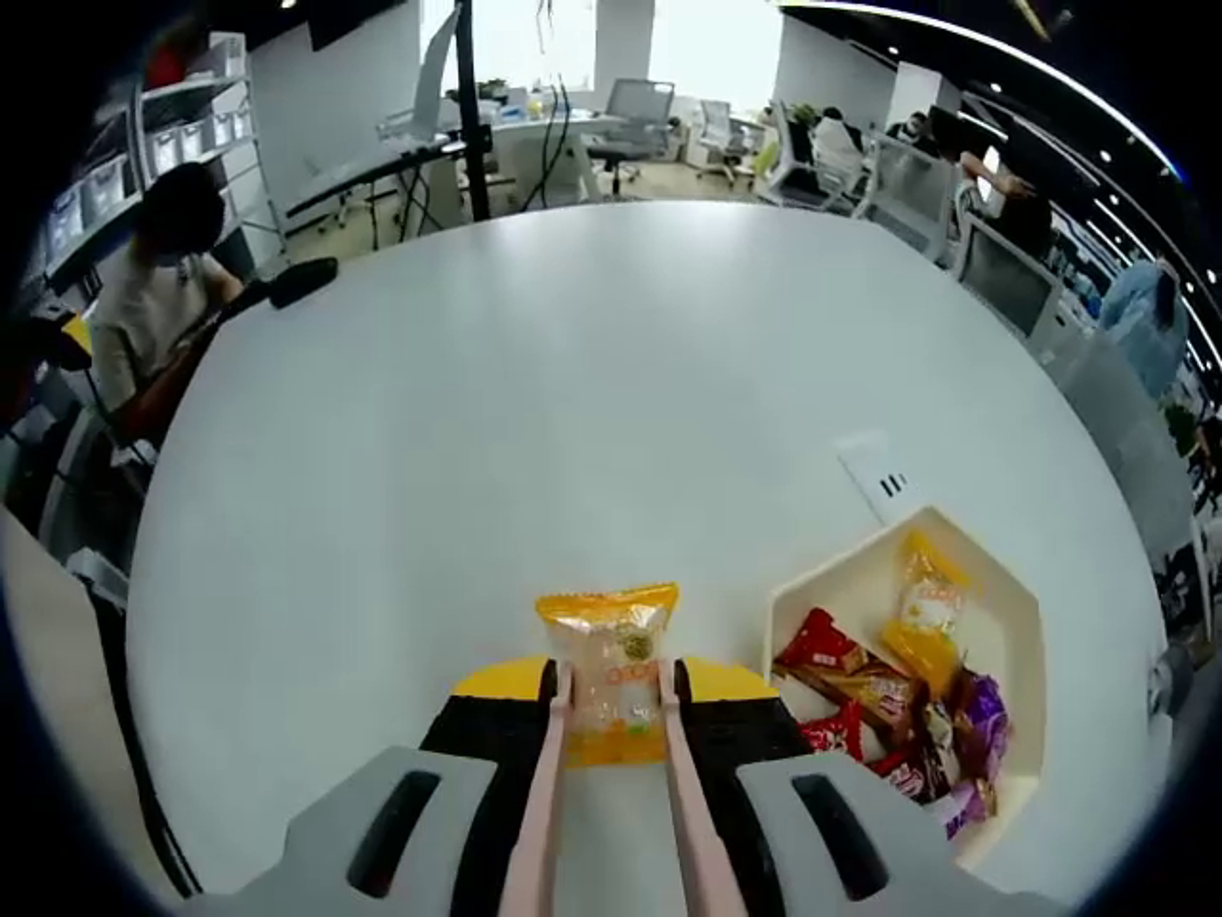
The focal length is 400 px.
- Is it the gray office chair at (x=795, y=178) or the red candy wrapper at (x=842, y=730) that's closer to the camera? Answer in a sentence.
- Looking at the gray office chair at (x=795, y=178) and the red candy wrapper at (x=842, y=730), what sits nearer the lens is the red candy wrapper.
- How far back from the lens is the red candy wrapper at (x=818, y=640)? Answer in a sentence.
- The range from the camera to the red candy wrapper at (x=818, y=640) is 0.147 m.
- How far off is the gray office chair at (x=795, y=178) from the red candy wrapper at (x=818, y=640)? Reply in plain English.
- Straight-line distance, the red candy wrapper at (x=818, y=640) to the gray office chair at (x=795, y=178): 2.287 m.
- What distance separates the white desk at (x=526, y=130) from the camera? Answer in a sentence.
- From the lens, the white desk at (x=526, y=130) is about 1.271 m away.
